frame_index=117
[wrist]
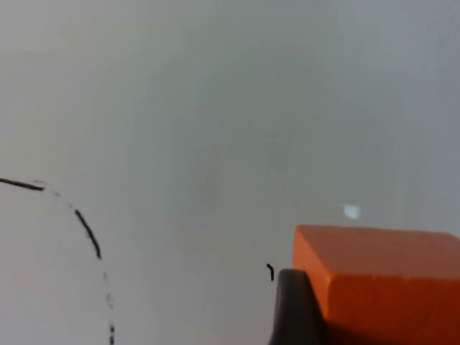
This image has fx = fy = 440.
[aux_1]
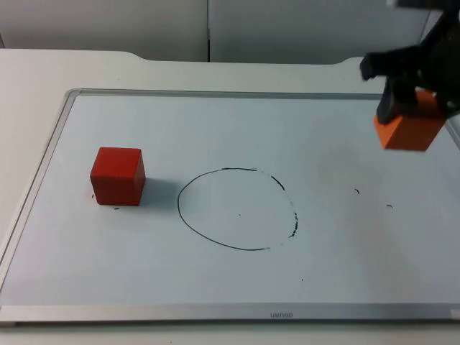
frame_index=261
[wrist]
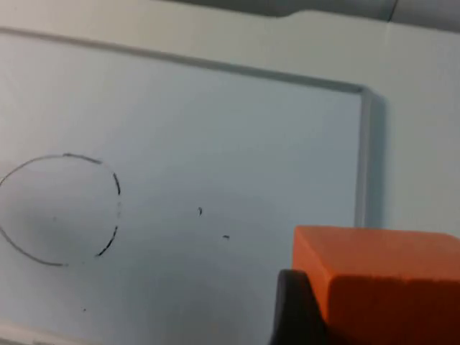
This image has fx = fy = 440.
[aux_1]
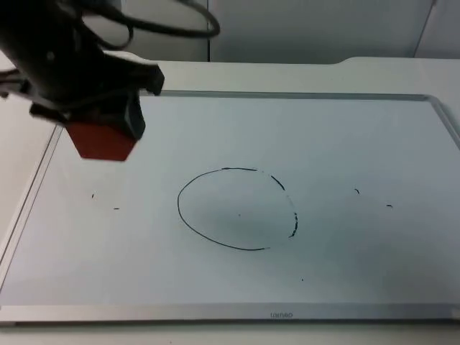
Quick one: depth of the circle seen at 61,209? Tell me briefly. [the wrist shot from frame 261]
480 mm, roughly.
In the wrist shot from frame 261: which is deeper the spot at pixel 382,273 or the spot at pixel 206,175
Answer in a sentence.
The spot at pixel 206,175 is further.
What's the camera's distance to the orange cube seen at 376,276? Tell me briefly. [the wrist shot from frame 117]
Roughly 93 mm.
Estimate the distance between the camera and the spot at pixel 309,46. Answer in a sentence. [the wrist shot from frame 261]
The spot at pixel 309,46 sits about 608 mm away.
